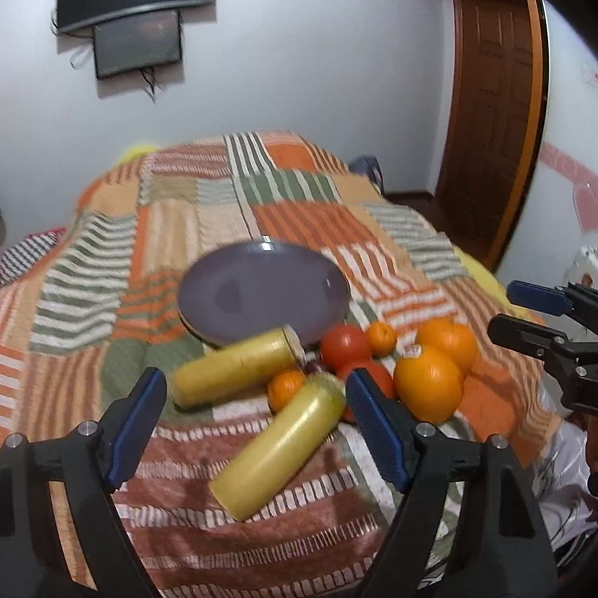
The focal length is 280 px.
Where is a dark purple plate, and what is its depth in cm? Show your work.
Location: (246, 289)
Opposite edges: (179, 293), (349, 293)
Size in pixels = 349 - 179 = 170 px
Physical size ≈ 19.0 cm
Depth = focal length * physical size / size in pixels = 280 * 19.0 / 170 = 31.3 cm
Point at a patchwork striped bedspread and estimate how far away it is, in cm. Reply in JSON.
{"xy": [80, 324], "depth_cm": 29.7}
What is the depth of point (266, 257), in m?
0.367
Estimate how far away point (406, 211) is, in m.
0.504
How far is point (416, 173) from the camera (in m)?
1.803
